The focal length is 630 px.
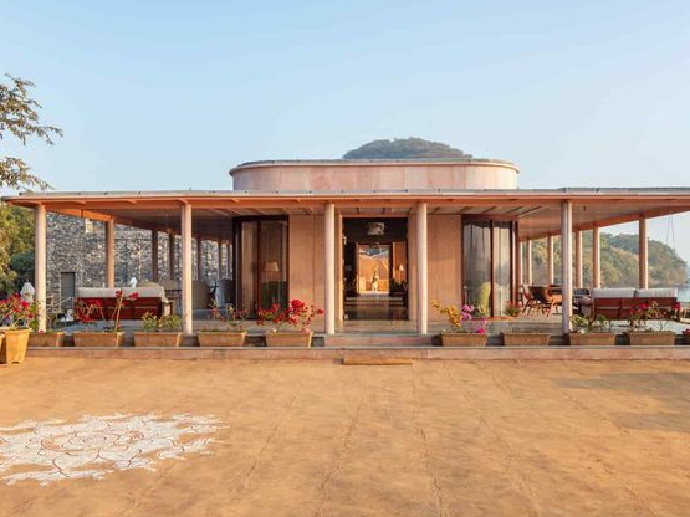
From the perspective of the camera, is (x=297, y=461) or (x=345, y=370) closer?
(x=297, y=461)

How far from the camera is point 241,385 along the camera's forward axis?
26.8 feet

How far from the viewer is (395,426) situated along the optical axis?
19.7 ft

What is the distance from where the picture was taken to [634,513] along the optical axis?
381cm

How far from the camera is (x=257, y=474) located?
4.47m

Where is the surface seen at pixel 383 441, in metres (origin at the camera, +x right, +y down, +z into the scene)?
(0.32, 1.59, 5.44)

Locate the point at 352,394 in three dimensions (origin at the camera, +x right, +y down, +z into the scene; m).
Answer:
(0.07, 1.66, 7.63)

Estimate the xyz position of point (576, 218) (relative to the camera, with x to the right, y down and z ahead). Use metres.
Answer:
(5.56, -0.96, 15.65)

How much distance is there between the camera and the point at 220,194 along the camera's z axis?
1087 centimetres

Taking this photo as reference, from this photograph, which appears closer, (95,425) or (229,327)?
(95,425)

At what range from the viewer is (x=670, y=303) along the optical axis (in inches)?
493

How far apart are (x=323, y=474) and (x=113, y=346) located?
762cm

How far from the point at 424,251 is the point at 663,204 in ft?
15.1

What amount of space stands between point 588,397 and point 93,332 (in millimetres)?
8143

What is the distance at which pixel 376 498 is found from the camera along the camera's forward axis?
401cm

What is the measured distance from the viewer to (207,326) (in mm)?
12308

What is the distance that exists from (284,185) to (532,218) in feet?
19.6

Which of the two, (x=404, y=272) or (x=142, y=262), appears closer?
(x=404, y=272)

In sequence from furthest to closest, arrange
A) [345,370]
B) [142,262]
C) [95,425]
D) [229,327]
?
1. [142,262]
2. [229,327]
3. [345,370]
4. [95,425]

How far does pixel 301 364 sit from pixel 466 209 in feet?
18.2

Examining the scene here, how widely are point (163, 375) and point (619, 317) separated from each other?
852 cm

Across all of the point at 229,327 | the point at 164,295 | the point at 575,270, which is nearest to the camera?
the point at 229,327

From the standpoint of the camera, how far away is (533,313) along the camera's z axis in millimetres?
15796
